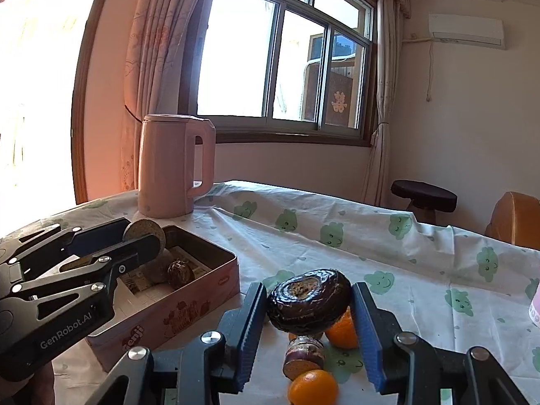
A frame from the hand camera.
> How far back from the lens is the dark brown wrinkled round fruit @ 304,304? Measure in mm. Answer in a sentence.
Along the camera's viewing axis, the dark brown wrinkled round fruit @ 304,304 is 105 millimetres out.
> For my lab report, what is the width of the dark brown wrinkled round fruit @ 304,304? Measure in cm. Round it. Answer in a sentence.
The dark brown wrinkled round fruit @ 304,304 measures 4 centimetres across.
